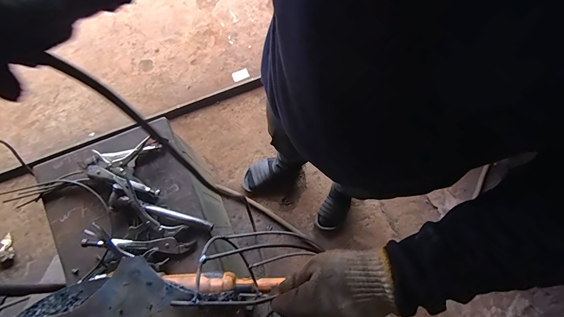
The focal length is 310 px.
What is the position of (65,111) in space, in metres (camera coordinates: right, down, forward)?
(-0.972, -0.214, 1.417)

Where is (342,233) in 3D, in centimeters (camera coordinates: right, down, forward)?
(24.3, 30.2, 124.0)

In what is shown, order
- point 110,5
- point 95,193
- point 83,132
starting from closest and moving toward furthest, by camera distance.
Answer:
point 110,5, point 95,193, point 83,132

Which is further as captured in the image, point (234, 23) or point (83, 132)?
point (234, 23)

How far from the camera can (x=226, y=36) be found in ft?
4.858

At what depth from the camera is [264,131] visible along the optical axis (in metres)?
1.341

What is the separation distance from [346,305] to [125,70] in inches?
60.18

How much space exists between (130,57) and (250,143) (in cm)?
73.3

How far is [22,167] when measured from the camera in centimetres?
131.5

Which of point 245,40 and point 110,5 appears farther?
point 245,40

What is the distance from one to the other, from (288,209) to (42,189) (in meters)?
0.795

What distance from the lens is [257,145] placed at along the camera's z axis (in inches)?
52.17

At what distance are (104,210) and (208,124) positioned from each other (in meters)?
0.670

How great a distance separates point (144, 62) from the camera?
4.856 ft

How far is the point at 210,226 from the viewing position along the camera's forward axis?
722mm

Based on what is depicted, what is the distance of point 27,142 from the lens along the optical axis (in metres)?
1.342

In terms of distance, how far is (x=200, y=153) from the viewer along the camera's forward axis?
132.2 centimetres

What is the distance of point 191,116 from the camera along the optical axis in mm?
1351

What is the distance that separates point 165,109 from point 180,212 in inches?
30.66

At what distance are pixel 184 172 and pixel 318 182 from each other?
665mm

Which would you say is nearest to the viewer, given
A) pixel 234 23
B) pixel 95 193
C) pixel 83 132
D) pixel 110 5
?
pixel 110 5

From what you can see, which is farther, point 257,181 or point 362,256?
point 257,181

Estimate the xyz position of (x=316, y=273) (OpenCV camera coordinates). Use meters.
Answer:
(0.037, 0.123, 0.331)
